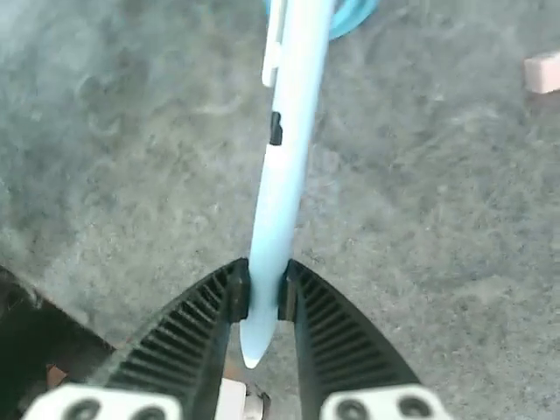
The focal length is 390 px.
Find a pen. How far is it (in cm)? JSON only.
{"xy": [293, 131], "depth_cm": 11.5}
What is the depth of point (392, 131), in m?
0.21
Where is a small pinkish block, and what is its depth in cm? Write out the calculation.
Position in the image: (544, 70)
Endpoints: (542, 54), (542, 94)
Apparent size = 94 − 54 = 40 px
Actual size ≈ 1.9 cm
Distance from the camera = focal length × actual size ÷ apparent size = 390 × 1.9 ÷ 40 = 18.5 cm
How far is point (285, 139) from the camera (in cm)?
11.6
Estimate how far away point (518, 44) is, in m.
0.20
